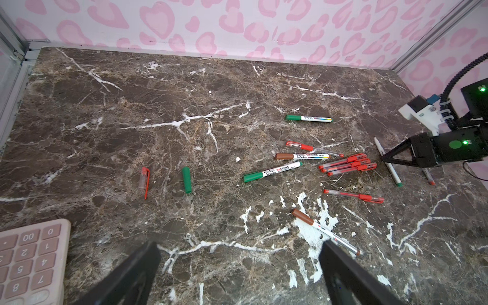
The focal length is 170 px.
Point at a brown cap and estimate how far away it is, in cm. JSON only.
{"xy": [295, 212], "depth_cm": 32.0}
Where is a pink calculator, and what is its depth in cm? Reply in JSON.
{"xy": [34, 245], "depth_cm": 21.3}
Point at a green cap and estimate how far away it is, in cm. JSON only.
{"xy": [255, 176], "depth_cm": 33.2}
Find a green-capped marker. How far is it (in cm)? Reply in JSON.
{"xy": [187, 181], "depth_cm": 29.7}
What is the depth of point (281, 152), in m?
0.38
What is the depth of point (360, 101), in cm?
54.1
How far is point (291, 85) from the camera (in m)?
0.49
